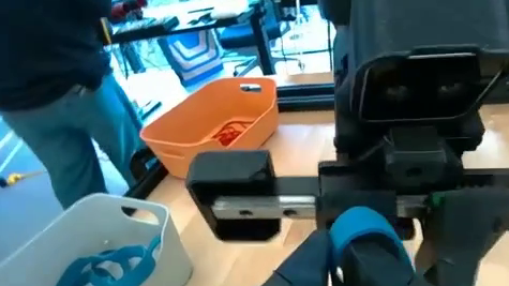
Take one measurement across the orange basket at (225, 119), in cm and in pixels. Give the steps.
Physical size ≈ 21.2 cm
Edge pixels: (151, 148), (275, 98)
Apparent size = √((275 - 151)² + (148 - 98)²) = 134 px
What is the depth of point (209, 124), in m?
0.607
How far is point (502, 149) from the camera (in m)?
0.429
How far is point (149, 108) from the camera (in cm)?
309.6
